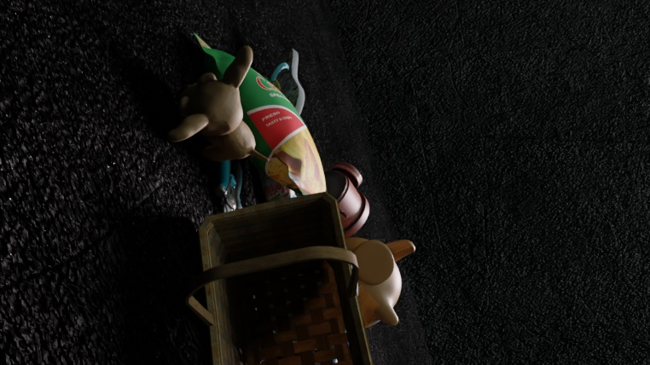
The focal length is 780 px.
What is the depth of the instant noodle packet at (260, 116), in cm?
106.0
